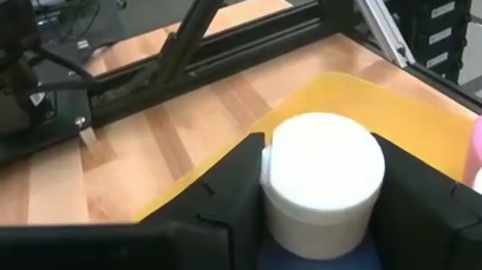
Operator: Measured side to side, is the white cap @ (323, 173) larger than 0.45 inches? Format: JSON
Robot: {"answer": true}
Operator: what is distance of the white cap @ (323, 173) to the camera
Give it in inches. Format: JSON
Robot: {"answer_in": 3.2}
